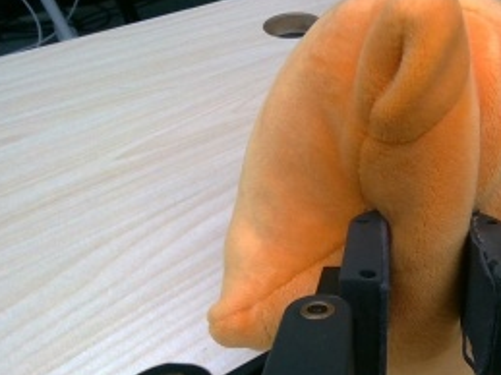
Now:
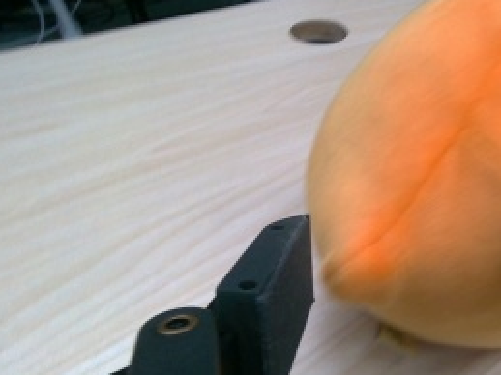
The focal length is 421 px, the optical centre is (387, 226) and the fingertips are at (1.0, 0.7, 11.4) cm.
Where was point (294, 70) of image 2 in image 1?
[265, 67]
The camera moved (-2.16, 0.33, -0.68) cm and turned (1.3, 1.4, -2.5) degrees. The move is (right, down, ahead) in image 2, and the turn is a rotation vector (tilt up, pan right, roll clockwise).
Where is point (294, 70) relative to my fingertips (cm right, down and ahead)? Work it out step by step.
Same point in image 1: (265, 67)
Lens distortion: small
Corrected for the turn = (265, 67) rotated by (-1.3, -1.4, 2.5) degrees = (262, 71)
Parallax in x = 262 − 294 = -32 px
Pixels from centre = 262 − 387 = -125 px
Depth = (focal length × move right − pixels from centre × move ahead) ÷ parallax = (421 × (-2.16) − (-125) × (-0.68)) ÷ (-32) = (-909.36 − 85) ÷ (-32) = -994.36 ÷ (-32) = 31.1 cm
Right of the camera = (x − centre x) × depth ÷ focal length = (294 − 387) × 31.1 ÷ 421 = -6.9 cm
Down from the camera = (y − centre y) × depth ÷ focal length = (70 − 226) × 31.1 ÷ 421 = -11.5 cm
Offset = (right, down, depth) − fingertips = (-6.9, -11.5, 31.1) − (1.0, 0.7, 11.4) = (-7.9, -12.2, 19.7) cm
Would closing now pinch that exact spot? no
